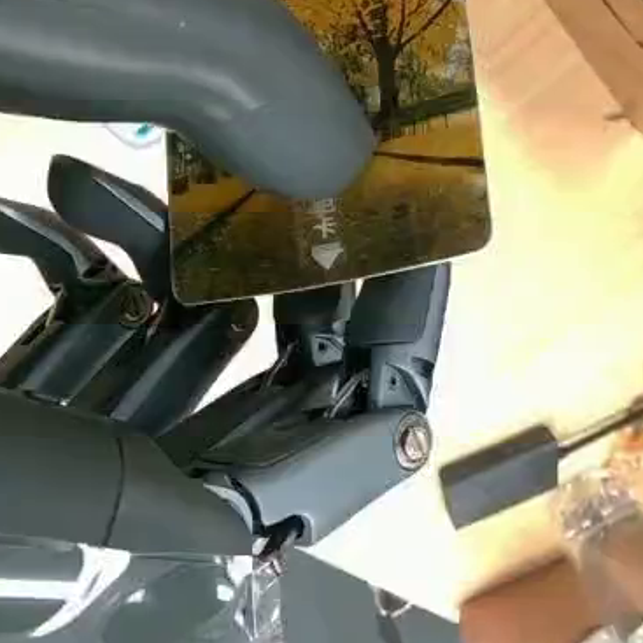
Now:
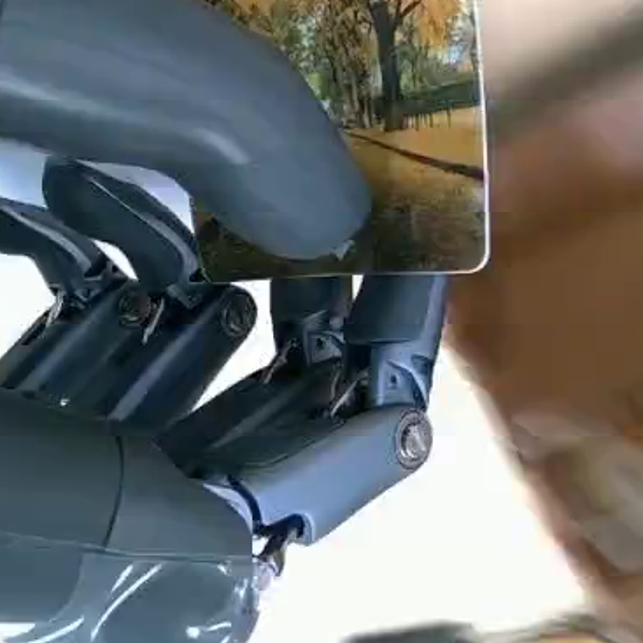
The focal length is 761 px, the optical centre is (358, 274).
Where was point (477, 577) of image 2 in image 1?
[481, 311]
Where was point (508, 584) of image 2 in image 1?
[507, 315]
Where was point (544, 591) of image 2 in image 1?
[537, 318]
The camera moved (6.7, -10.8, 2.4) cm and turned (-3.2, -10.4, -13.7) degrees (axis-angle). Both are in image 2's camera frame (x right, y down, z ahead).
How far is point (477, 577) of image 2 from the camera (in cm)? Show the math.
In image 1: (481, 311)
Lens distortion: small
Corrected for the turn = (481, 311) rotated by (3.2, 10.4, 13.7) degrees = (619, 316)
Parallax in y = 316 - 577 = -261 px
Pixels from centre = 316 - 274 = 42 px
Depth = (focal length × move down - pixels from centre × move ahead) / parallax = (761 × (-10.8) - 42 × 2.4) / (-261) = (-8218.8 - 100.8) / (-261) = -8319.6 / (-261) = 31.9 cm
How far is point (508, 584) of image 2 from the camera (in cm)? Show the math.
In image 1: (507, 315)
Lens distortion: small
Corrected for the turn = (507, 315) rotated by (3.2, 10.4, 13.7) degrees = (646, 327)
Parallax in y = 327 - 584 = -257 px
Pixels from centre = 327 - 274 = 53 px
Depth = (focal length × move down - pixels from centre × move ahead) / parallax = (761 × (-10.8) - 53 × 2.4) / (-257) = (-8218.8 - 127.2) / (-257) = -8346 / (-257) = 32.5 cm
